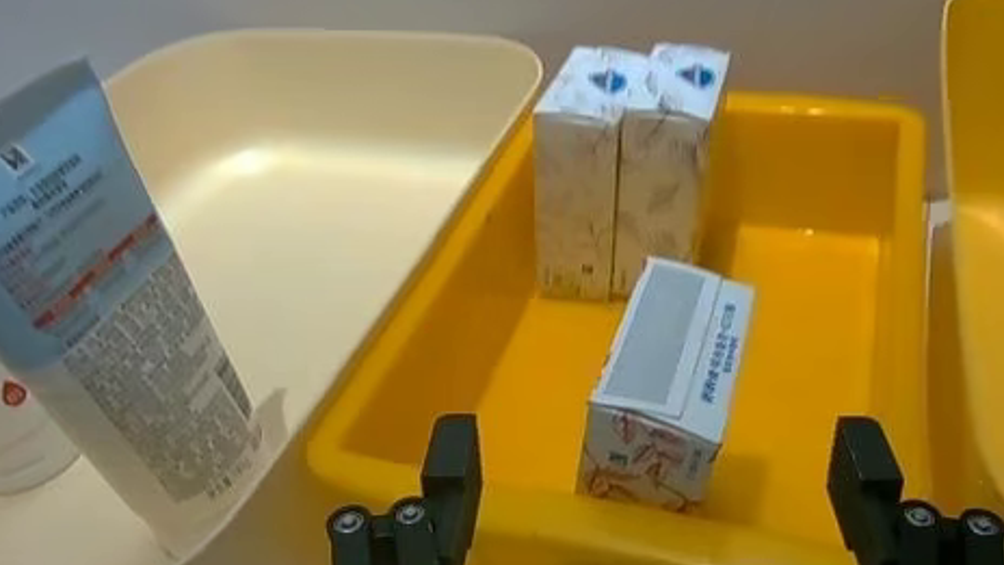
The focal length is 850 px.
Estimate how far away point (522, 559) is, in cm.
25.4
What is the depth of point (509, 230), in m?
0.370
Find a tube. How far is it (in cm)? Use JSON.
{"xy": [35, 228], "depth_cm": 22.9}
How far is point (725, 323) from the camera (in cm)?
24.0
